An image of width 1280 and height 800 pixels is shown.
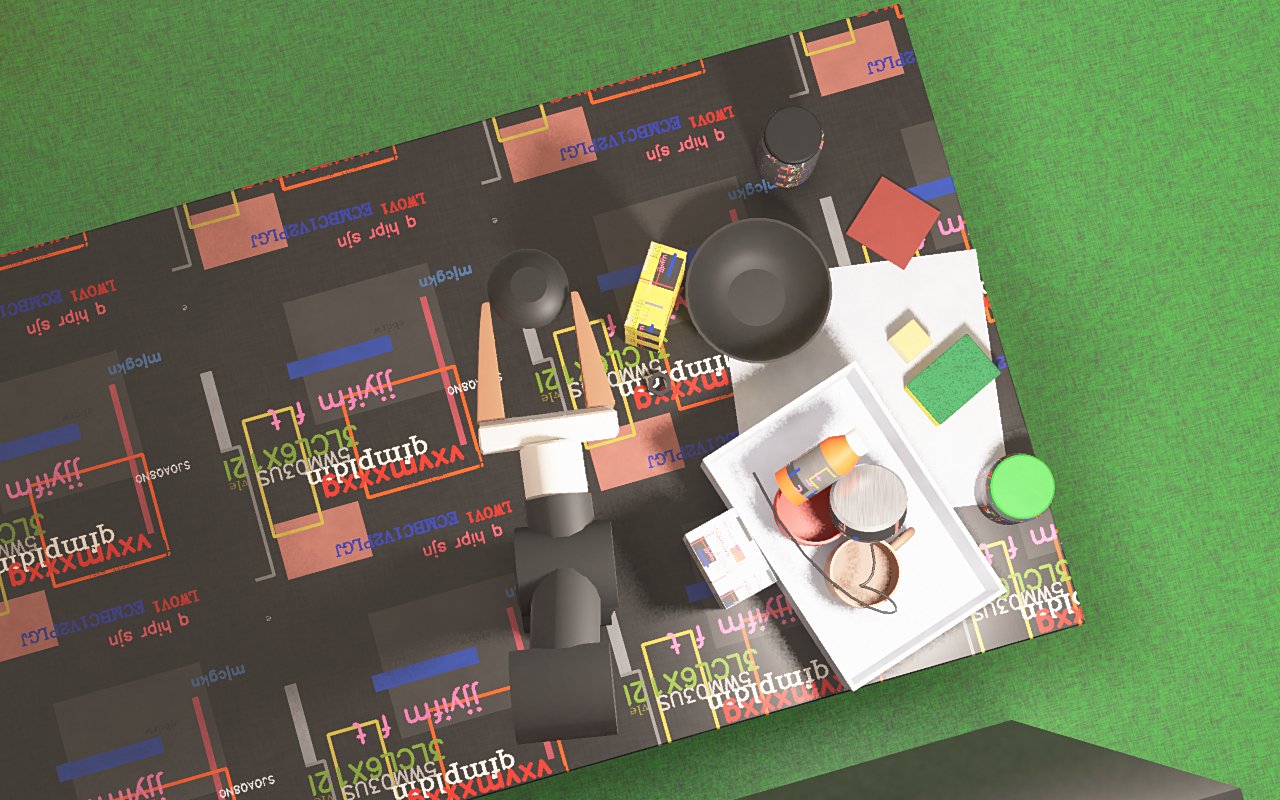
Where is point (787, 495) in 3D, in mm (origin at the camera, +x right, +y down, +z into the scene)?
(161, 104, 2623)

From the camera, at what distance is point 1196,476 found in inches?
144.02

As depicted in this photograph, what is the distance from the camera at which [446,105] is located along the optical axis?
370.9cm

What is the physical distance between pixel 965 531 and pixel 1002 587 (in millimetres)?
73

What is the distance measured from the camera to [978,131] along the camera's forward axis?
370.5 cm

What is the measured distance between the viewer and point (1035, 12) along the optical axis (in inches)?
146.51

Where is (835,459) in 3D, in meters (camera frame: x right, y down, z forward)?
(0.212, 0.064, 2.600)

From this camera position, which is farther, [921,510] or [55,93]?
[55,93]

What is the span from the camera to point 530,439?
2374 millimetres

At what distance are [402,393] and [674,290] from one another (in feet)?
1.205

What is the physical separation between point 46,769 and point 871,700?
137.1cm

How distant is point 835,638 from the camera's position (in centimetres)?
272.5

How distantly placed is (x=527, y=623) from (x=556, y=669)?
34.8cm

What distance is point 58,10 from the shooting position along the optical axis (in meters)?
3.723

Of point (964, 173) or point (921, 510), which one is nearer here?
point (921, 510)

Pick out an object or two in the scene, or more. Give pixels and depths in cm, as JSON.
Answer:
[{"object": "can", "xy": [869, 503], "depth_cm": 261.3}, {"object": "bowl", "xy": [528, 288], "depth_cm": 240.3}]

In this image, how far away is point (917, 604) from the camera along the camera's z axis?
8.951ft
